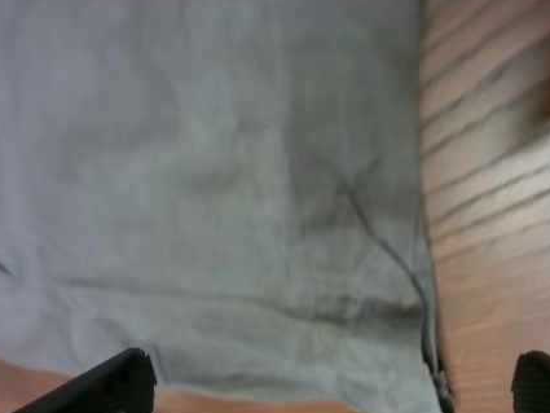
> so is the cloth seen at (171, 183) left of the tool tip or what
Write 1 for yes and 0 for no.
1
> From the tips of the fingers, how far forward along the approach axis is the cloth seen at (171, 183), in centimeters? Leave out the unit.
9
